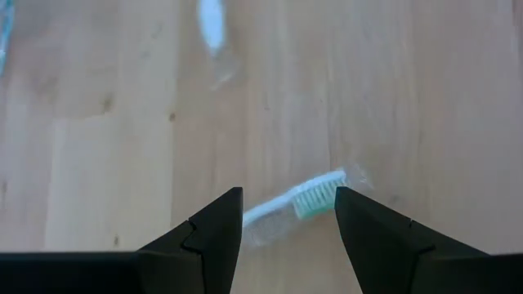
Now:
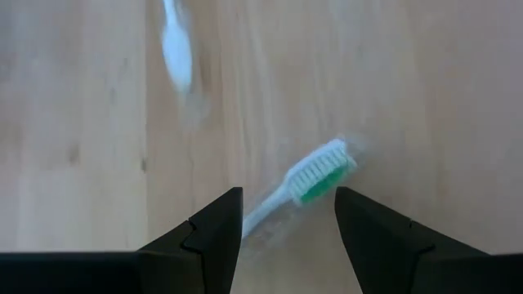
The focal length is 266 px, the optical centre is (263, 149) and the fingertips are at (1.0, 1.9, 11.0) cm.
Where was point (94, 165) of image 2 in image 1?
[126, 116]
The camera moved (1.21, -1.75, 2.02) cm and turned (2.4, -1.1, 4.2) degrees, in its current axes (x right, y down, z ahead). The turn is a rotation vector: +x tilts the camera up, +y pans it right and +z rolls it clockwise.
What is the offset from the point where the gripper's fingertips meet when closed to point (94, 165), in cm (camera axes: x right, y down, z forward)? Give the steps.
In image 1: (126, 116)
Lens distortion: small
Corrected for the turn = (126, 116) rotated by (-2.4, 1.1, -4.2) degrees = (131, 137)
Parallax in x = 131 - 94 = 37 px
Pixels from centre = 131 - 263 = -132 px
Depth = (focal length * move right - pixels from centre * move ahead) / parallax = (266 * 1.21 - (-132) * 2.02) / 37 = (321.86 - (-266.64)) / 37 = 588.5 / 37 = 15.9 cm
Right of the camera = (x - centre x) * depth / focal length = (94 - 263) * 15.9 / 266 = -10.1 cm
Down from the camera = (y - centre y) * depth / focal length = (165 - 149) * 15.9 / 266 = 1.0 cm
Offset = (right, down, depth) - fingertips = (-10.1, 1.0, 15.9) - (1.0, 1.9, 11.0) = (-11.1, -0.9, 4.9) cm
If I closed now, would that point be between the fingertips? no
